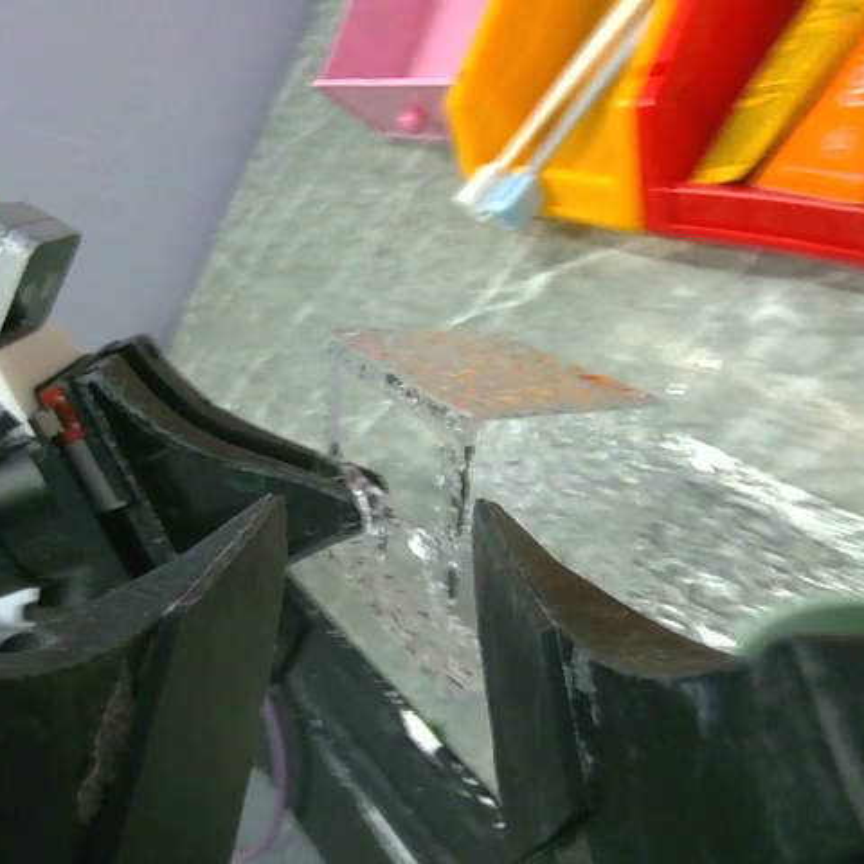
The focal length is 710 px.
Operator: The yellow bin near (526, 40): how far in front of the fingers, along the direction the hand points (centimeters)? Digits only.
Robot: 35.8
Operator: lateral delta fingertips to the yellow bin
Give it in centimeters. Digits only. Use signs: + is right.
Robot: 7.5
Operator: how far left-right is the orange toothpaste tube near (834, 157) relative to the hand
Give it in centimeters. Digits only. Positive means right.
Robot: 18.3
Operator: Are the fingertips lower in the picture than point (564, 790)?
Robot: no
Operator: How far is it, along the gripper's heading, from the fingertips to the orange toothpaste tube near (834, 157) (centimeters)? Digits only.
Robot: 19.2
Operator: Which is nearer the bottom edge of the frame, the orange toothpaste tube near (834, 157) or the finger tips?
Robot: the finger tips
